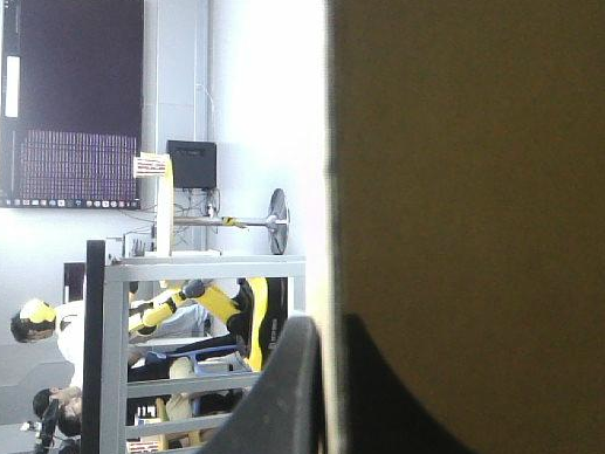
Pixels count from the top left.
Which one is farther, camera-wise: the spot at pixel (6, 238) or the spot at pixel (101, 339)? The farther one is the spot at pixel (6, 238).
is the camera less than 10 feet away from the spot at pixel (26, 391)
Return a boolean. False
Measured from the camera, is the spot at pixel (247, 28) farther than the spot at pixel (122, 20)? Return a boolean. False
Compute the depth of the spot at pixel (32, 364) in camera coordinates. Depth: 17.1 feet.
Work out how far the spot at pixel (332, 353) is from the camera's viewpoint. About 0.3 feet from the camera.
